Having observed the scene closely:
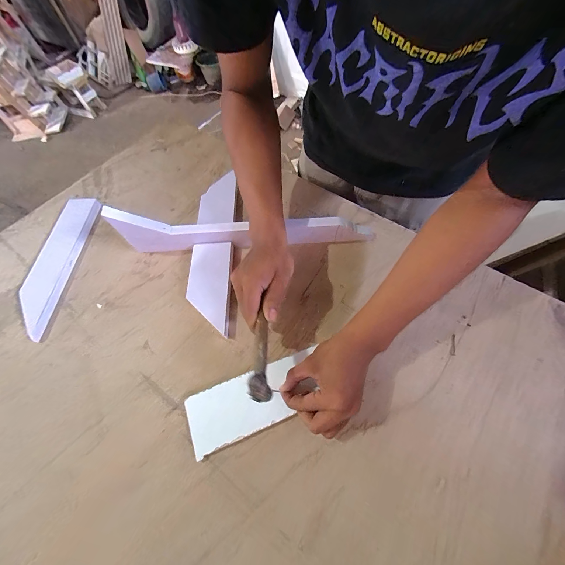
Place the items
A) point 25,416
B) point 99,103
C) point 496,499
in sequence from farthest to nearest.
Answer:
point 99,103
point 25,416
point 496,499

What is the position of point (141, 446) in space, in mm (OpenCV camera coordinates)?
(-191, 222, 346)

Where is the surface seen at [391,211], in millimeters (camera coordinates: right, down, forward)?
(231, -150, 542)

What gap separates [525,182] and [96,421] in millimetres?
596

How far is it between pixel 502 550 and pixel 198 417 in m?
0.37

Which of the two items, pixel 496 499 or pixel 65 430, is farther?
pixel 65 430

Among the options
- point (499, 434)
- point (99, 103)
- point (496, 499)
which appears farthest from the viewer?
point (99, 103)

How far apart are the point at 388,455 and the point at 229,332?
10.70 inches

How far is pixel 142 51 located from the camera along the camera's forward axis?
2012 millimetres

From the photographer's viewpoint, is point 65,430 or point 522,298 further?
point 522,298

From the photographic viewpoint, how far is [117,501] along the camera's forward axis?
0.32 m

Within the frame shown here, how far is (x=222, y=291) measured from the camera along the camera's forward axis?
0.43 metres

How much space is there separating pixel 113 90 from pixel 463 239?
276.6cm

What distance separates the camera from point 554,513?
29.0 cm

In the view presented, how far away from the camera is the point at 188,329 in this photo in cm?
41.8

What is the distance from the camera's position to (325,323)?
16.06 inches

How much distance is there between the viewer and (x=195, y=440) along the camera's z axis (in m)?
0.34

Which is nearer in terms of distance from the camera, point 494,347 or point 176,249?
point 494,347

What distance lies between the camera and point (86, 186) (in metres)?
0.58

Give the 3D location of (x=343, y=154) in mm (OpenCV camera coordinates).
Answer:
(117, -248, 495)

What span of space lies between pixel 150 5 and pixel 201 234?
8.517 feet

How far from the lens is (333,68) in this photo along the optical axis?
27.2cm

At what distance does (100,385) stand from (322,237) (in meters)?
0.42
